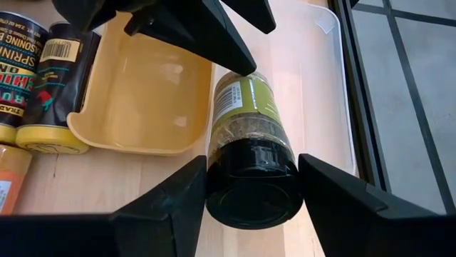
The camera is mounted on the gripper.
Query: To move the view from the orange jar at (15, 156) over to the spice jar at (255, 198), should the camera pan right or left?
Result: right
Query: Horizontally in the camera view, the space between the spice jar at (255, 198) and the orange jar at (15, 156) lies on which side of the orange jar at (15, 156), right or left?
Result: right
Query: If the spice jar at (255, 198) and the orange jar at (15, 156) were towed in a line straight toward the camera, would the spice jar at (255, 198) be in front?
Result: yes
